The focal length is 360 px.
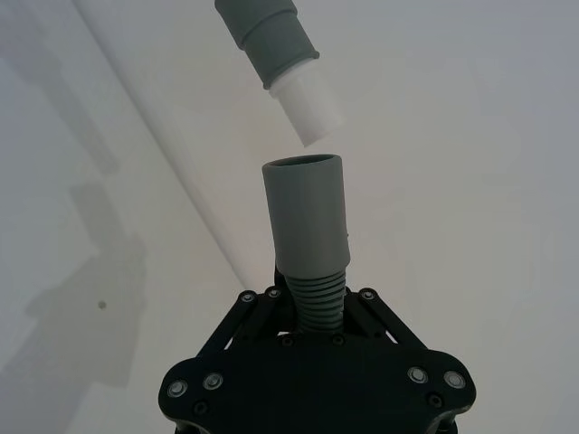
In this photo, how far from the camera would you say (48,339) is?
17.3 centimetres

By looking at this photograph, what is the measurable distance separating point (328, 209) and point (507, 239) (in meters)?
0.294

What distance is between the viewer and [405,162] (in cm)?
34.2

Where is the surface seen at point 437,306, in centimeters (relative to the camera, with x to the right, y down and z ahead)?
(15.6, 9.6, 37.8)

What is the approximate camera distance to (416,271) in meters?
0.372

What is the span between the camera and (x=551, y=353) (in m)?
0.370

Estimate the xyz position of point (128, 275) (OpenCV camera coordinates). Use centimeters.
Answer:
(-10.3, 3.7, 22.2)

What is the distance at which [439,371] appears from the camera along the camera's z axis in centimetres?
10.5

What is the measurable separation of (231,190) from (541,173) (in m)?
0.301

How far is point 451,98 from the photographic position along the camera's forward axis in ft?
1.071

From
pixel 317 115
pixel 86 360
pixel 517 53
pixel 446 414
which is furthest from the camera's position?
pixel 517 53

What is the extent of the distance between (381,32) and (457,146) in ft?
0.415

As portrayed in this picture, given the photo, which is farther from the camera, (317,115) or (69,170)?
(69,170)

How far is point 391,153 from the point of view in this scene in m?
0.342

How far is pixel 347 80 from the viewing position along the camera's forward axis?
1.098 ft

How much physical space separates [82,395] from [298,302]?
12.5cm

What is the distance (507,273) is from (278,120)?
0.913 ft

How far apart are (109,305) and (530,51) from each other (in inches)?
15.59

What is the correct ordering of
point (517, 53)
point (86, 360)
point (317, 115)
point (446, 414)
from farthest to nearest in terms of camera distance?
point (517, 53)
point (86, 360)
point (317, 115)
point (446, 414)

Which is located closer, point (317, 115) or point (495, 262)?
point (317, 115)

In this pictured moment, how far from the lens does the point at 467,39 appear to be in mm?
319

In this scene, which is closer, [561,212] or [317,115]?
[317,115]

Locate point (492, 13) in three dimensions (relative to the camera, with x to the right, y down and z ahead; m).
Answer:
(0.180, -0.183, 0.315)
